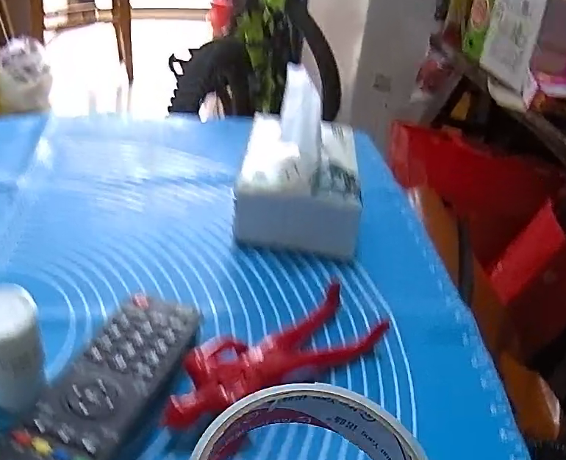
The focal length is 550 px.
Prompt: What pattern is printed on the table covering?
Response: White concentric circles

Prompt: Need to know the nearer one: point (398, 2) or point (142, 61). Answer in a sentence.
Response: Point (398, 2) is closer to the camera.

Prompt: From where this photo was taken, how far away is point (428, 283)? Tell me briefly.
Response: Depth: 40.7 cm.

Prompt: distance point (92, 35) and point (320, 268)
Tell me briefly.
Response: About 255.8 cm.

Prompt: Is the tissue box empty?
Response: No, a tissue is sticking out

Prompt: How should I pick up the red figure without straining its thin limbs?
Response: Grip it gently around the torso

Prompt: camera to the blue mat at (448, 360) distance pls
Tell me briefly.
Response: Estimated at 34.1 cm.

